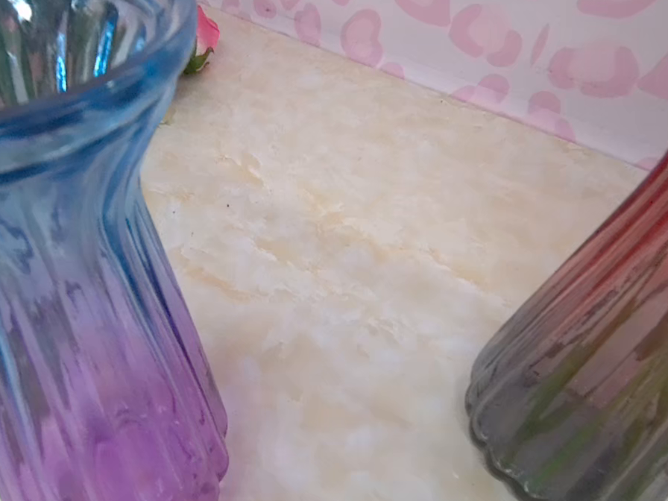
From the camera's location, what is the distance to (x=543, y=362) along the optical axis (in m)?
0.236

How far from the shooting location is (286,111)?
51.6 centimetres

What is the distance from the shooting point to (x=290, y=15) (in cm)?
66.0

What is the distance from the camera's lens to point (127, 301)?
0.137 m

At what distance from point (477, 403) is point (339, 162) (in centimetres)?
25.2

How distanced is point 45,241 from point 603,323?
7.99 inches

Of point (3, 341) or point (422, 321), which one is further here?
point (422, 321)

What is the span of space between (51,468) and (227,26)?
1.943ft

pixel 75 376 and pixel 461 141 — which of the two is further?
pixel 461 141

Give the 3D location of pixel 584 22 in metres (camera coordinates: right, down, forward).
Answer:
(0.226, -0.194, 0.514)

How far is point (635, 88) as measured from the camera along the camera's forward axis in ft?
1.706

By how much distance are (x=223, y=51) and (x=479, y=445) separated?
487 mm

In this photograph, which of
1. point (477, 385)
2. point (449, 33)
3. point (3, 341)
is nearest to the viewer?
point (3, 341)

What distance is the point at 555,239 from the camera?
427 mm

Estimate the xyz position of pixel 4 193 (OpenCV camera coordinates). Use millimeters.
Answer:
(-58, -9, 81)

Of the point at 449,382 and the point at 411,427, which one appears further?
the point at 449,382

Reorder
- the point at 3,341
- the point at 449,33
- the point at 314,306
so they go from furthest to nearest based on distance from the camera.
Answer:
1. the point at 449,33
2. the point at 314,306
3. the point at 3,341

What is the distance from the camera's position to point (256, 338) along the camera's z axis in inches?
12.59

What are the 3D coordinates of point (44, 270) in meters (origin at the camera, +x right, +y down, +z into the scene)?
(-0.066, 0.004, 0.106)

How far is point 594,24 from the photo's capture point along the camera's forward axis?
51.1 centimetres

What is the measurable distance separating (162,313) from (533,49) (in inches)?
19.89

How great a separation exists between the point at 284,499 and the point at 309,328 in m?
0.107

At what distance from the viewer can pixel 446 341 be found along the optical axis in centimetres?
34.1
